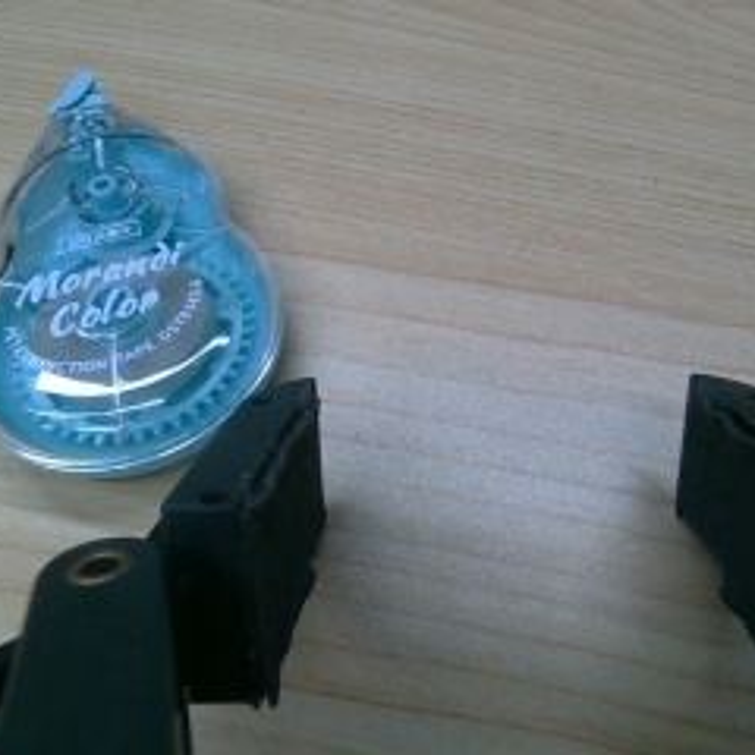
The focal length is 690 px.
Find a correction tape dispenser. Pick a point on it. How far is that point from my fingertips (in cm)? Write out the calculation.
Where the fingertips would meet: at (496, 417), depth ≈ 11.2 cm
Correction tape dispenser: at (121, 341), depth ≈ 10.7 cm
Ahead = object depth - fingertip depth = 10.7 - 11.2 = -0.5 cm
Right of the fingertips ≈ -5.9 cm
Down from the fingertips ≈ -1.2 cm
Distance = √(ahead² + right² + down²) = √((-0.5)² + (-5.9)² + (-1.2)²) = 6.0 cm
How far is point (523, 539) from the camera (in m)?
0.107
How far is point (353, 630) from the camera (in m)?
0.100
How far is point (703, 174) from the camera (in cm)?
14.7
